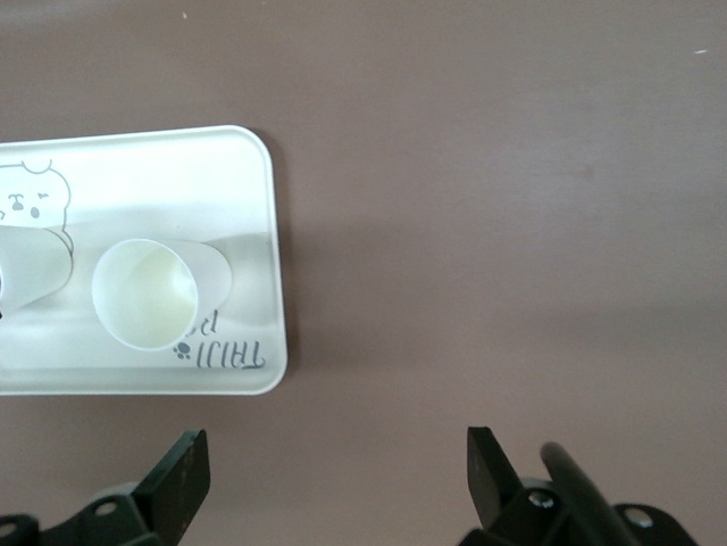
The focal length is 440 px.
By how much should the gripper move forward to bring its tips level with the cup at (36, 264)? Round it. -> 8 in or so.
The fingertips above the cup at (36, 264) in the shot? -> No.
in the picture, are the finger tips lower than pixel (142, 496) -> No.
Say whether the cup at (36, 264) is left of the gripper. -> yes
